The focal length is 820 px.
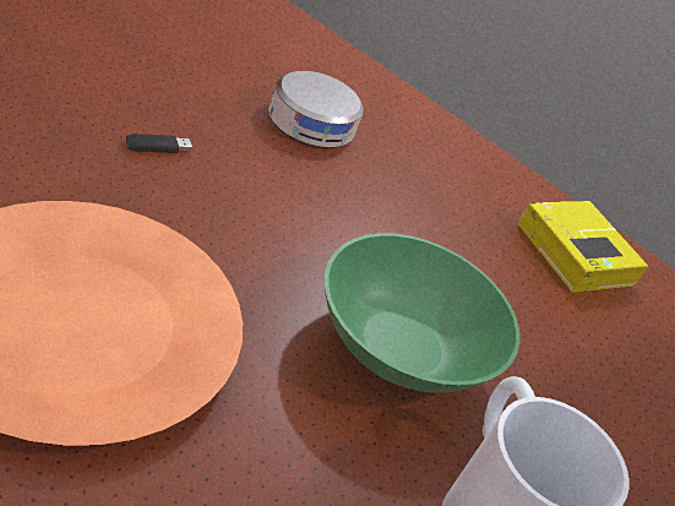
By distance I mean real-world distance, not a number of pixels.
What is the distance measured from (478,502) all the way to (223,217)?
0.299 metres

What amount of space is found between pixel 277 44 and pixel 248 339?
17.22 inches

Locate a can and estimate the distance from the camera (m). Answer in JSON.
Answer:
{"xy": [315, 109], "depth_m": 0.736}

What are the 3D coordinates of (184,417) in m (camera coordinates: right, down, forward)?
(-0.087, 0.094, 0.472)

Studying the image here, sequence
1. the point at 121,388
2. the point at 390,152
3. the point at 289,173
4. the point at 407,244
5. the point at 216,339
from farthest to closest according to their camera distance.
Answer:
the point at 390,152
the point at 289,173
the point at 407,244
the point at 216,339
the point at 121,388

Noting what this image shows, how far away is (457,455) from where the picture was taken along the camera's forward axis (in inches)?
21.00

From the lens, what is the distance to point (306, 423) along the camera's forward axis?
51.5 centimetres

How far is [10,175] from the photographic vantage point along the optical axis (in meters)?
0.601

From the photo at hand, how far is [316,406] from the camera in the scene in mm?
528

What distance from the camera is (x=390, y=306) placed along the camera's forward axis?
61.4cm

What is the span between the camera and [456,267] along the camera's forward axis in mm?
620

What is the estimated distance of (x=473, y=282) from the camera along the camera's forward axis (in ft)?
2.016

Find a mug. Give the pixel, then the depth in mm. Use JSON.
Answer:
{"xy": [545, 461], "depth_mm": 501}

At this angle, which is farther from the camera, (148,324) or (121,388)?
(148,324)

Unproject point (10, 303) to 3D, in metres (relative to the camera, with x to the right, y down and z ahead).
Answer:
(-0.201, 0.031, 0.509)

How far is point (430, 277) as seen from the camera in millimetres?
624

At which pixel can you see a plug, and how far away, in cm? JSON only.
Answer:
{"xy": [157, 143], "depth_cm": 67.1}

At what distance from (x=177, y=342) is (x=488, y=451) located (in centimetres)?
20.5

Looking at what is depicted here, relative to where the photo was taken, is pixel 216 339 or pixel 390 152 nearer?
pixel 216 339

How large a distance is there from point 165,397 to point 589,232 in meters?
0.430

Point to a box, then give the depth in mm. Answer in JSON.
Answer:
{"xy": [581, 245], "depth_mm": 719}
